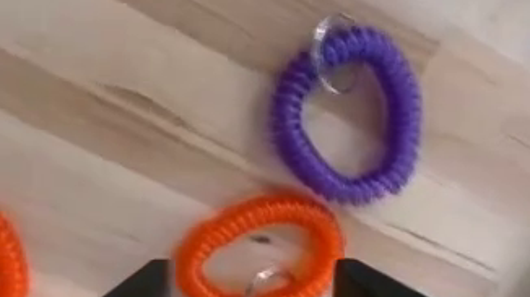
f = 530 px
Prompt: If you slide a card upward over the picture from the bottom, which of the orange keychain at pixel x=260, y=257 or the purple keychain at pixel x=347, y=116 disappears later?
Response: the purple keychain

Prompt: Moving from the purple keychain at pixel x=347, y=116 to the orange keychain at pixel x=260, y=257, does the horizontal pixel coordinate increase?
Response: no

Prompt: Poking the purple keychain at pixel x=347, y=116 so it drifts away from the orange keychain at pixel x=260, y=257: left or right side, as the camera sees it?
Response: left

